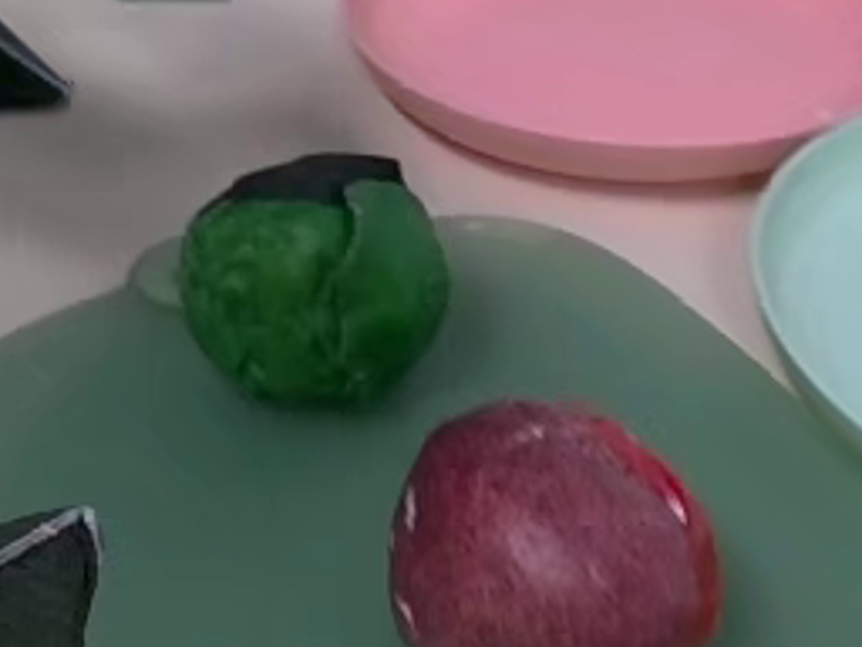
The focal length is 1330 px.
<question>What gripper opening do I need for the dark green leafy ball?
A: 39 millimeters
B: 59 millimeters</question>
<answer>B</answer>
